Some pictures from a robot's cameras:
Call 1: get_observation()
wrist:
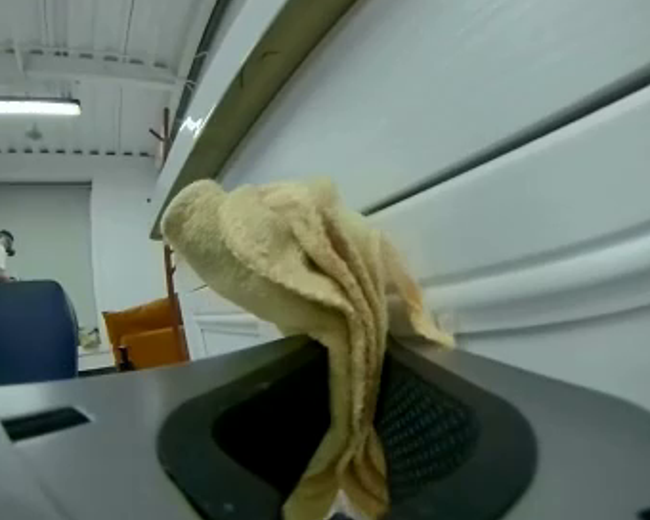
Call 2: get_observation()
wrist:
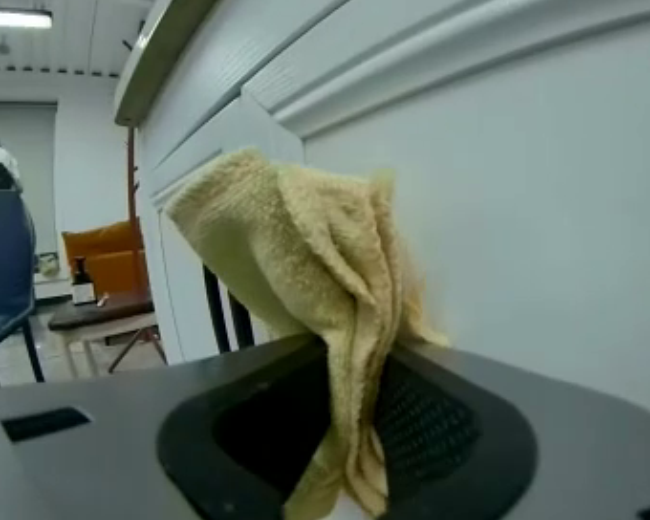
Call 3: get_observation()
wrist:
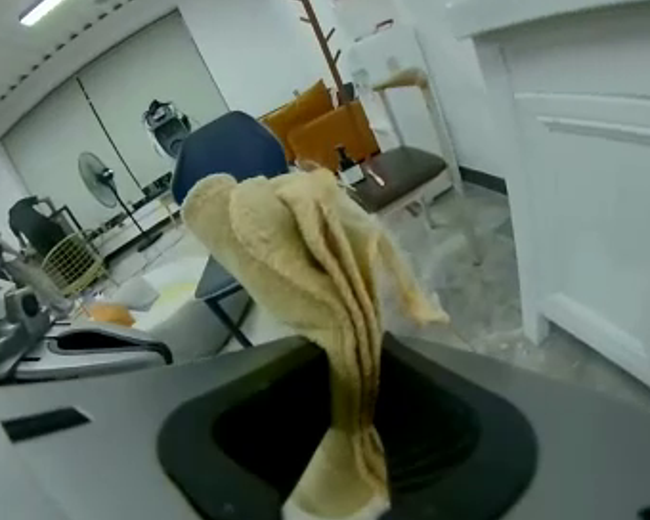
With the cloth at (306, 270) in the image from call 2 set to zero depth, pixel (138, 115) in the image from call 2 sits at 25.8 cm.
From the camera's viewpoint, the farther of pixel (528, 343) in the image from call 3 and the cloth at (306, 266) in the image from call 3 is pixel (528, 343) in the image from call 3.
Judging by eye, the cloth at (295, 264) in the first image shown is 8.9 cm from the camera.
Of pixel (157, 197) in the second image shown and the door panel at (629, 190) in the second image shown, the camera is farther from pixel (157, 197) in the second image shown.
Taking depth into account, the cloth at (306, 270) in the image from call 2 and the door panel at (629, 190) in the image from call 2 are 9.3 cm apart.
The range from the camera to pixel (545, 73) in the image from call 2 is 5.3 cm.
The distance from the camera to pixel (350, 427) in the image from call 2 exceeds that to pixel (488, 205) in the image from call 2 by 3.5 cm.
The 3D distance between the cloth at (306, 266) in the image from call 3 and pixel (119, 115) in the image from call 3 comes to 461.5 cm.
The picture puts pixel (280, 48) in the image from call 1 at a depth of 12.9 cm.
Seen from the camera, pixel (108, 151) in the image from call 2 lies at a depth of 318.4 cm.
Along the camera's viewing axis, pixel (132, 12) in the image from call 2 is 204.6 cm out.
